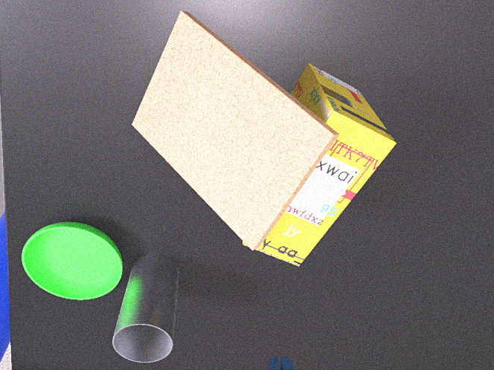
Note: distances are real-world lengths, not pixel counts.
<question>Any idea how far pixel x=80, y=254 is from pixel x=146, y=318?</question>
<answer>101 millimeters</answer>
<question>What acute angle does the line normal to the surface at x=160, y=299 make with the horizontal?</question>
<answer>1°</answer>
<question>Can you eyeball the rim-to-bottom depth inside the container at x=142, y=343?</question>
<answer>80 millimeters</answer>
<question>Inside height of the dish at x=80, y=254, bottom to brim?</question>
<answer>15 millimeters</answer>
